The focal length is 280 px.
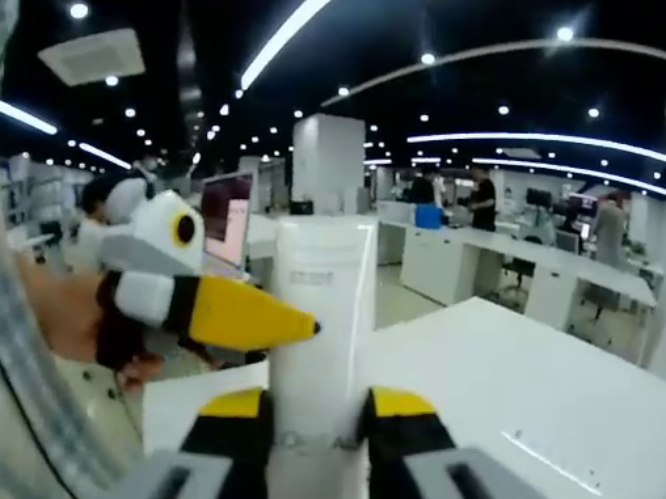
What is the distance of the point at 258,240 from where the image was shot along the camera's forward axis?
199.0cm

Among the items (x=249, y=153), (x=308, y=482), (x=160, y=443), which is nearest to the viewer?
(x=308, y=482)

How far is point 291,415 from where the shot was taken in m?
0.094

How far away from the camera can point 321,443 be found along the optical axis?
92 mm

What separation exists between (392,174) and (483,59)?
3523 millimetres

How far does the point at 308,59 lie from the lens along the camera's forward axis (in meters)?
2.860

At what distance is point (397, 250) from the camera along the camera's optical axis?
392.4cm

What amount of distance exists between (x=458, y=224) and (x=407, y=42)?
2375mm

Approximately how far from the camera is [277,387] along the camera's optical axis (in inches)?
3.84

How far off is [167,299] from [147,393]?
0.516 m

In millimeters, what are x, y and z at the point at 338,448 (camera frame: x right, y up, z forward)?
(4, -82, 92)

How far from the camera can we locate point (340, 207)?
4.710 m

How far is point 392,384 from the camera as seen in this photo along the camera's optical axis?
52.4 centimetres

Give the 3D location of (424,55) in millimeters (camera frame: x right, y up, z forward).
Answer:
(934, 1964, 2151)

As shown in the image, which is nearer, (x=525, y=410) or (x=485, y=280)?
(x=525, y=410)

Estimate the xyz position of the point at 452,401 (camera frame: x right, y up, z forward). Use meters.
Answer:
(0.252, -0.306, 0.463)

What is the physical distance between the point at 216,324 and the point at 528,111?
4.840 meters

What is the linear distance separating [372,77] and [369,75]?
0.214 feet

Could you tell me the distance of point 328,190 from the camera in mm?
4730

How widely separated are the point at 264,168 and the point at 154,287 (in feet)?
19.393

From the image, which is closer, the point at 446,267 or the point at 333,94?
the point at 446,267

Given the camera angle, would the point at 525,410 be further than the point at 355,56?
No

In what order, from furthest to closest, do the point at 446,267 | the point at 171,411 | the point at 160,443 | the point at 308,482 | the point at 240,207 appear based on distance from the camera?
the point at 446,267
the point at 240,207
the point at 171,411
the point at 160,443
the point at 308,482
